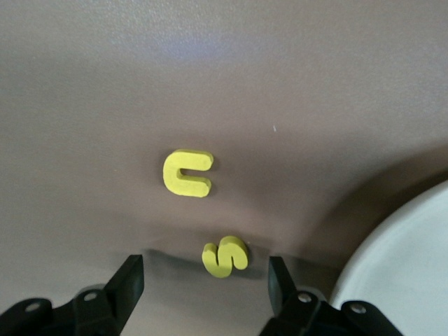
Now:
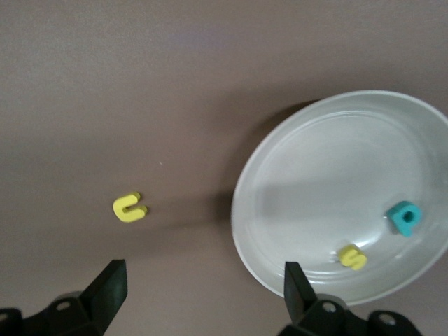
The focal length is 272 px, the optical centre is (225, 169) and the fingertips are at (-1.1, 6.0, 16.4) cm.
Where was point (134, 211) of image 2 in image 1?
[194, 181]
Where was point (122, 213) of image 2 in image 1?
[174, 177]
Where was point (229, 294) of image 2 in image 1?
out of view
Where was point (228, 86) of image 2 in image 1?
out of view
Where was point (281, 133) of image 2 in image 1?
out of view
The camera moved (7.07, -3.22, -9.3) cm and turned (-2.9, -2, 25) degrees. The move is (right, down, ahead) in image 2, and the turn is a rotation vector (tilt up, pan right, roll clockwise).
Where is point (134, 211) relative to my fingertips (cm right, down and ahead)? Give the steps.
In image 1: (194, 181)
Lens distortion: small
Without the rotation = (194, 181) rotated by (2.9, 2, -25) degrees = (208, 178)
Disparity in x = 208 - 134 = 74 px
Pixels from centre = 208 - 225 = -17 px
Depth = (focal length × move right - pixels from centre × move ahead) / disparity = (272 × 7.07 - (-17) × (-9.3)) / 74 = (1923.04 - 158.1) / 74 = 1764.94 / 74 = 23.9 cm
Right of the camera = (x - centre x) × depth / focal length = (134 - 225) × 23.9 / 272 = -8.0 cm
Down from the camera = (y - centre y) × depth / focal length = (211 - 169) × 23.9 / 272 = 3.7 cm
Offset = (right, down, depth) - fingertips = (-8.0, 3.7, 23.9) - (-1.1, 6.0, 16.4) = (-6.9, -2.3, 7.5) cm
Is that point where the fingertips would close? no
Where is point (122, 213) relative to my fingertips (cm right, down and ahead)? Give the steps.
In image 1: (174, 177)
Lens distortion: small
Without the rotation = (174, 177) rotated by (2.9, 2, -25) degrees = (189, 182)
Disparity in x = 189 - 122 = 67 px
Pixels from centre = 189 - 225 = -36 px
Depth = (focal length × move right - pixels from centre × move ahead) / disparity = (272 × 7.07 - (-36) × (-9.3)) / 67 = (1923.04 - 334.8) / 67 = 1588.24 / 67 = 23.7 cm
Right of the camera = (x - centre x) × depth / focal length = (122 - 225) × 23.7 / 272 = -9.0 cm
Down from the camera = (y - centre y) × depth / focal length = (213 - 169) × 23.7 / 272 = 3.8 cm
Offset = (right, down, depth) - fingertips = (-9.0, 3.8, 23.7) - (-1.1, 6.0, 16.4) = (-7.9, -2.2, 7.3) cm
Is that point where the fingertips would close? no
